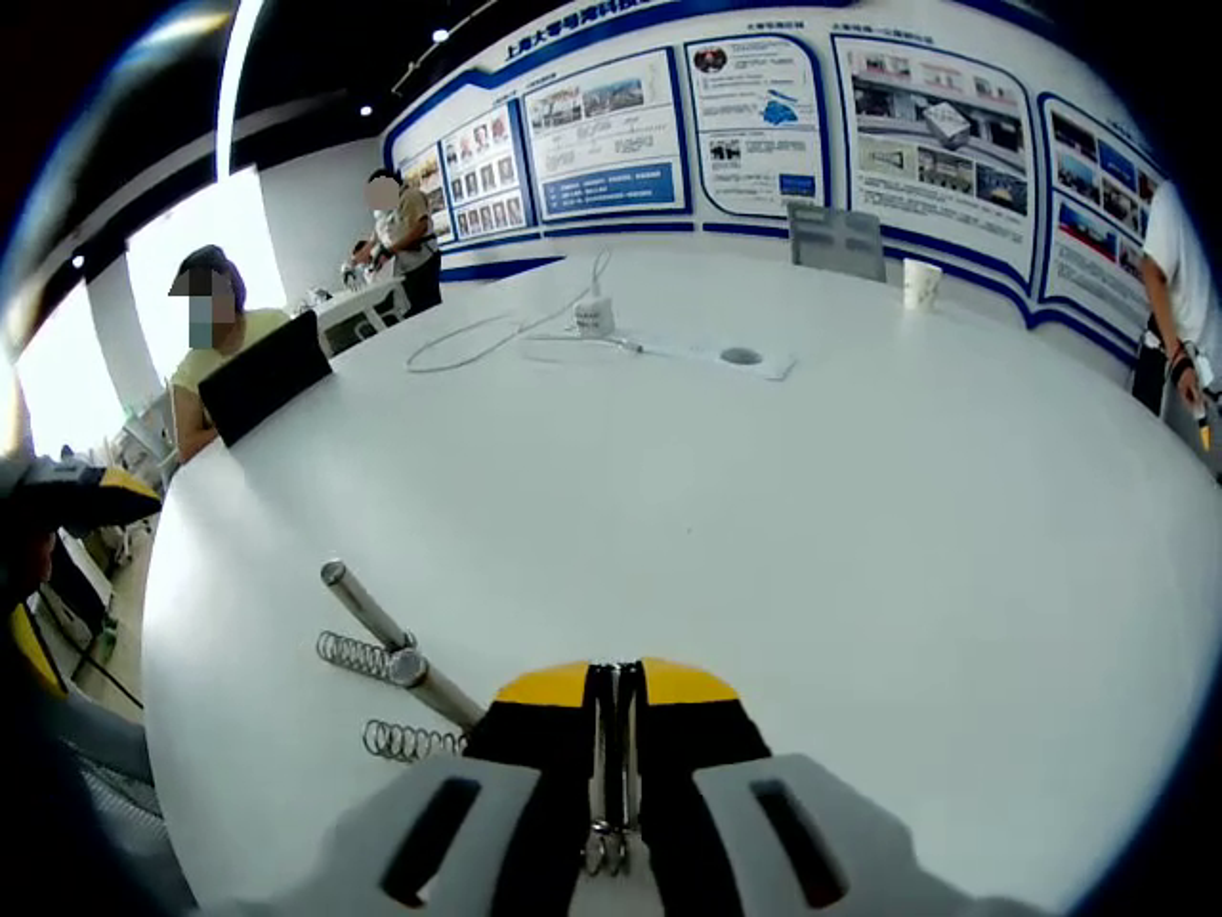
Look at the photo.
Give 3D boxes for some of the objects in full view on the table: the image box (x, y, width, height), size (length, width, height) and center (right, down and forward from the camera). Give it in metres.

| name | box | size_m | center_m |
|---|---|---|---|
| metal rod | [388, 648, 95, 84] | [0.012, 0.012, 0.058] | [-0.053, 0.080, 0.106] |

